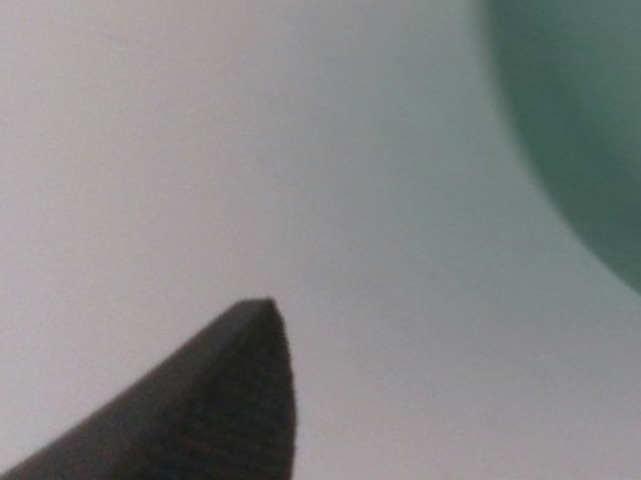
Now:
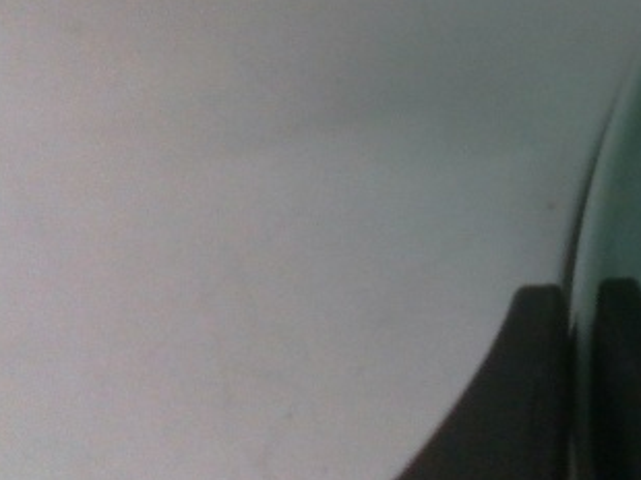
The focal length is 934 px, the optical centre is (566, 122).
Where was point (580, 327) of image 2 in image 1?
on the gripper
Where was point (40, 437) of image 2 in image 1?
out of view
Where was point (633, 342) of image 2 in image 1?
on the gripper
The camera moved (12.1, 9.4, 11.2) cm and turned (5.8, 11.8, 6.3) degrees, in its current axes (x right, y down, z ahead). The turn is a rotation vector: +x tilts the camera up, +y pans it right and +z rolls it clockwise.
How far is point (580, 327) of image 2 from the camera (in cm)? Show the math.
Same point in image 1: it moves with the camera, so can't triangulate
Depth ≈ 10.6 cm
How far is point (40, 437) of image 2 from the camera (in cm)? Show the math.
Same point in image 1: out of view, so can't triangulate
Depth ≈ 14.0 cm
